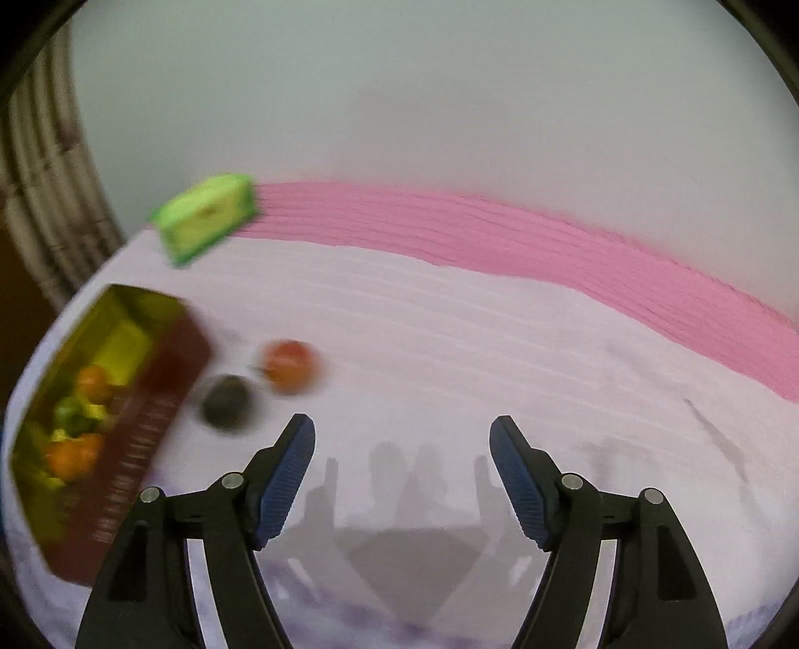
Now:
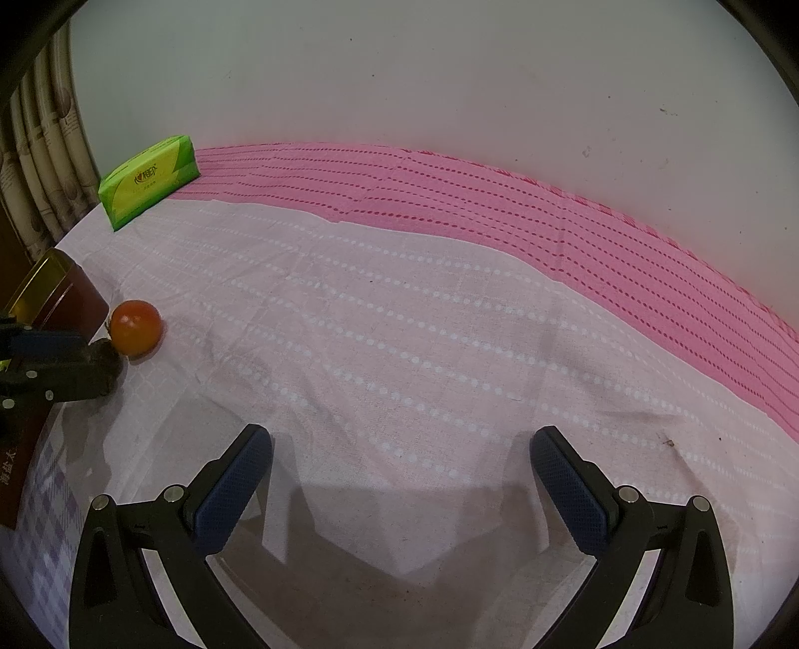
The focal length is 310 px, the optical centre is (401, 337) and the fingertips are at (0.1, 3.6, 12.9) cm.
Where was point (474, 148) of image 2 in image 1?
[518, 194]
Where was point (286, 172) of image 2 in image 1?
[364, 216]
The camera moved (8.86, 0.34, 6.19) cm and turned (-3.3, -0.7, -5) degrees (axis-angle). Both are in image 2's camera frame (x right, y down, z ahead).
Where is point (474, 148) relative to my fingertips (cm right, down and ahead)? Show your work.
In image 1: (518, 194)
Lens distortion: too large to triangulate
Depth by eye: about 24.9 cm
Right of the camera: about 6.9 cm
Down from the camera: about -18.0 cm
From the fingertips = (right, down, depth) - fingertips = (6.9, -18.0, 24.9) - (0.1, 3.6, 12.9) = (6.8, -21.6, 12.0) cm
If I closed now, would that point be between the fingertips? no
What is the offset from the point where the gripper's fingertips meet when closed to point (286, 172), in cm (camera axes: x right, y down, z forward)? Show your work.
In image 1: (364, 216)
Lens distortion: too large to triangulate
Depth by eye: about 25.7 cm
Right of the camera: about -11.2 cm
Down from the camera: about -16.1 cm
From the fingertips = (right, down, depth) - fingertips = (-11.2, -16.1, 25.7) - (0.1, 3.6, 12.9) = (-11.3, -19.7, 12.8) cm
If I closed now, would that point be between the fingertips? no
